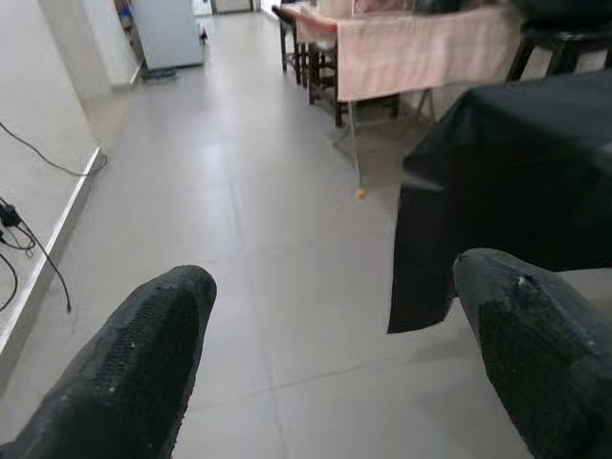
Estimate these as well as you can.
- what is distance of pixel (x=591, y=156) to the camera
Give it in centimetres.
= 38.2
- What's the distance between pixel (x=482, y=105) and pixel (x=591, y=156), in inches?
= 6.6
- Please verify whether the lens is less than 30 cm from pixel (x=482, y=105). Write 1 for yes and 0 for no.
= 0
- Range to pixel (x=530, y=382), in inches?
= 2.7
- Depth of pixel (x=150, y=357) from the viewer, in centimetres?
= 6.6
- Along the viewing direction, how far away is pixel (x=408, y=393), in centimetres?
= 88.3
